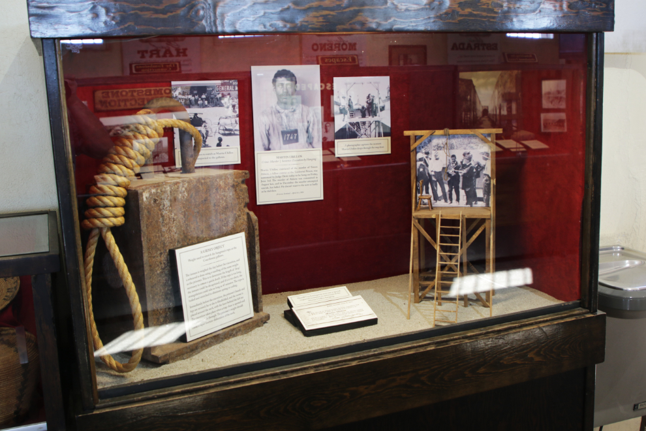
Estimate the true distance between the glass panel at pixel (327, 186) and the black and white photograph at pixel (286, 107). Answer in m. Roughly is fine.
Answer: Roughly 0.3 metres
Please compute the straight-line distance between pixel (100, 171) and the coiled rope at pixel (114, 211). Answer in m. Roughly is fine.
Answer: Roughly 0.1 metres
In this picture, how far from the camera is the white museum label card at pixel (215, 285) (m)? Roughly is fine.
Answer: Roughly 1.9 metres
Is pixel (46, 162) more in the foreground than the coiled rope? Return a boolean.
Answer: False
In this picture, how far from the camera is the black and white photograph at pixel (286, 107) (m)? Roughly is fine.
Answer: Roughly 1.9 metres
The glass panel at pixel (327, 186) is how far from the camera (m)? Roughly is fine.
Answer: Roughly 2.0 metres
